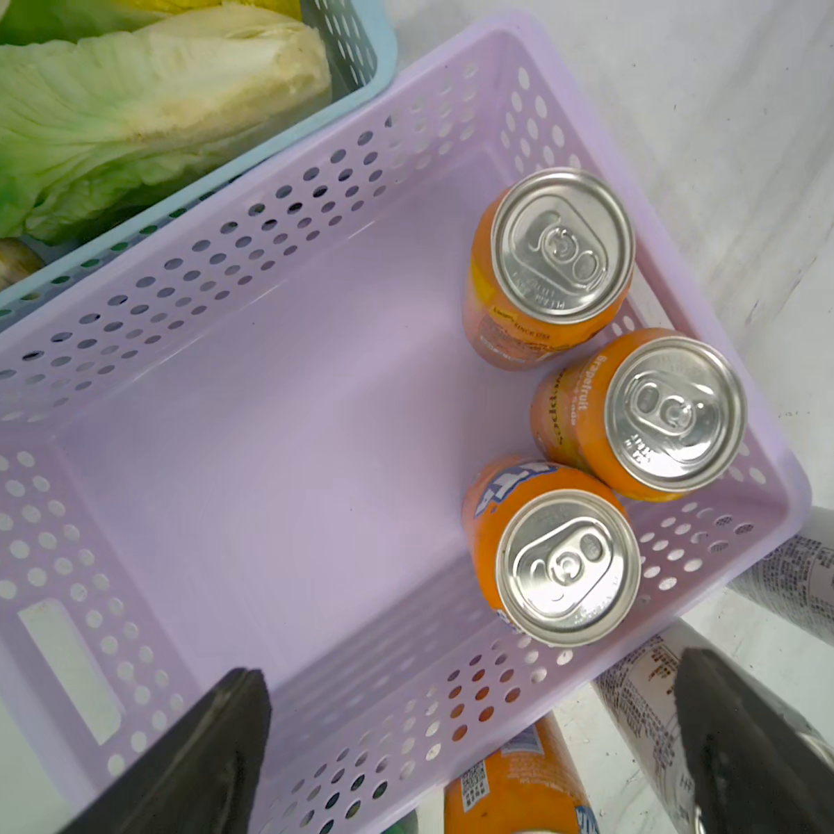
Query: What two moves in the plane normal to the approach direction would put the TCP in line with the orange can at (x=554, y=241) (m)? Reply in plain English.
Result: 0.043 m to the right and 0.064 m up in the end effector's frame.
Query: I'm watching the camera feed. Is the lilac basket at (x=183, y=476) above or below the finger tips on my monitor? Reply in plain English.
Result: In the photo, the lilac basket at (x=183, y=476) is above the finger tips.
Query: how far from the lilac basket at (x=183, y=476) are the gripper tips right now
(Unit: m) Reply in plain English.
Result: About 0.231 m from the lilac basket.
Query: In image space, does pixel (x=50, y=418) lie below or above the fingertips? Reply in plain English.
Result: Pixel (x=50, y=418) appears above the fingertips in the camera image.
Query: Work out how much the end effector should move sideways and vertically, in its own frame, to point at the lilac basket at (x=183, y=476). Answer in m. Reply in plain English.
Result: In the gripper frame, pointing the fingers straight at the lilac basket at (x=183, y=476) calls for a shift of 0.148 m to the left and 0.063 m down.
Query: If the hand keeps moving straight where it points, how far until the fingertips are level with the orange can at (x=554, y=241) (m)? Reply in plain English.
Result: About 0.120 m, forward only.
